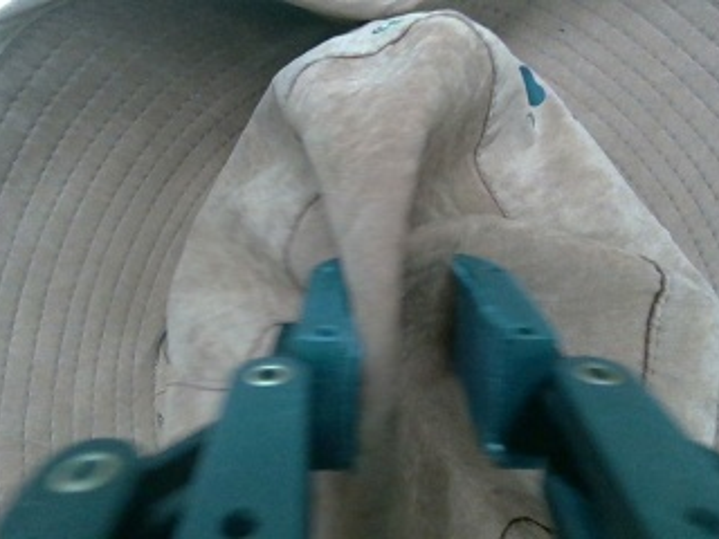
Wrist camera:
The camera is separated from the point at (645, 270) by 11.0 centimeters.
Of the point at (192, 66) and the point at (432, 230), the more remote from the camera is the point at (192, 66).
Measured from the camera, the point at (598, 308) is 11.1 centimeters away.
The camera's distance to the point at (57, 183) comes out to 17.1 centimeters.
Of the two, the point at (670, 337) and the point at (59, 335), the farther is the point at (59, 335).
